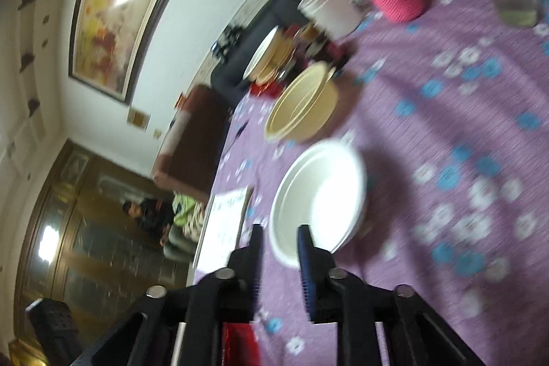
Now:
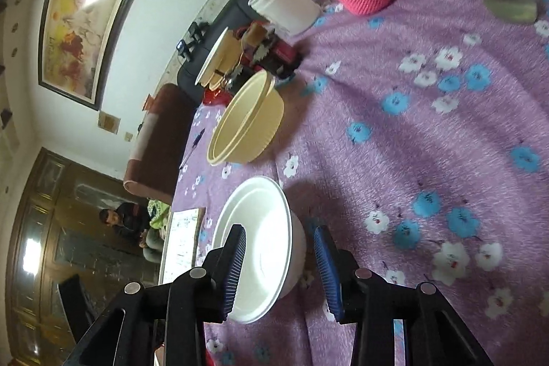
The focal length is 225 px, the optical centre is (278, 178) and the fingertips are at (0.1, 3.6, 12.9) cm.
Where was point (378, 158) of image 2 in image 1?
[420, 127]
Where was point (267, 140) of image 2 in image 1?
[324, 120]
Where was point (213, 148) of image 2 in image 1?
[270, 126]
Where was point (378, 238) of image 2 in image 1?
[425, 185]
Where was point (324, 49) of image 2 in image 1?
[369, 49]
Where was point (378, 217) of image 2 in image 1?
[426, 168]
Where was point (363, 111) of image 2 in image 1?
[406, 95]
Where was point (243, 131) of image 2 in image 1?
[306, 109]
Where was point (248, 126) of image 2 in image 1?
[311, 105]
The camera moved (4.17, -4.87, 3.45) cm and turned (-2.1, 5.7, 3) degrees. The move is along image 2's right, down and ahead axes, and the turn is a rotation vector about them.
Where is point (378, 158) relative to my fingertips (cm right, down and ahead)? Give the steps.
In image 1: (420, 127)
Lens distortion: too large to triangulate
Estimated depth ≈ 16.1 cm
Right of the camera ≈ 7.8 cm
Down from the camera ≈ -1.6 cm
From the fingertips = (right, down, depth) − fingertips = (7.8, -1.6, 16.1) − (0.1, 3.6, 12.9) = (7.7, -5.2, 3.2) cm
Is that point where the fingertips would close? no
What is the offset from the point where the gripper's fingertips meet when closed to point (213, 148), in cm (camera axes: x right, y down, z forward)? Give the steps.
In image 1: (270, 126)
Lens distortion: too large to triangulate
Estimated depth ≈ 32.5 cm
Right of the camera ≈ -9.8 cm
Down from the camera ≈ -4.5 cm
From the fingertips = (right, down, depth) − fingertips = (-9.8, -4.5, 32.5) − (0.1, 3.6, 12.9) = (-9.9, -8.1, 19.6) cm
Is that point where the fingertips would close? no
